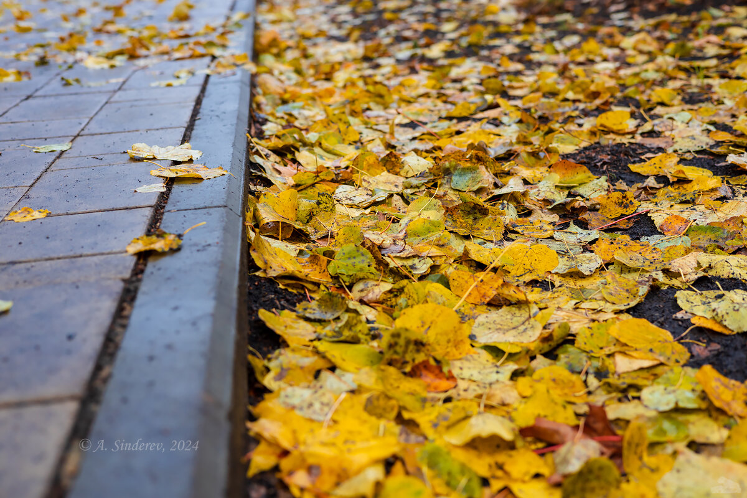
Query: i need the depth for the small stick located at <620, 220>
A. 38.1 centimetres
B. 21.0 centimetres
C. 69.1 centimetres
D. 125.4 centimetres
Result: C
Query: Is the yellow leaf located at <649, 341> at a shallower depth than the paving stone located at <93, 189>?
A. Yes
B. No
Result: A
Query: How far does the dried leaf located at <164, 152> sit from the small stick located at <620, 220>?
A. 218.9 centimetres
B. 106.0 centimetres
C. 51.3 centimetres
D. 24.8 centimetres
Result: C
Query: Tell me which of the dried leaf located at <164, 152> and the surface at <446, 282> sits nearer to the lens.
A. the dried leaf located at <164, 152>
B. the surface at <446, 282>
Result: B
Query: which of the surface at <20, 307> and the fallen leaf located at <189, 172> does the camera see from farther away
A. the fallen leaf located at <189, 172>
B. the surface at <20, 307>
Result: A
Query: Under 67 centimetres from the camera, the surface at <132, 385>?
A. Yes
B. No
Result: A
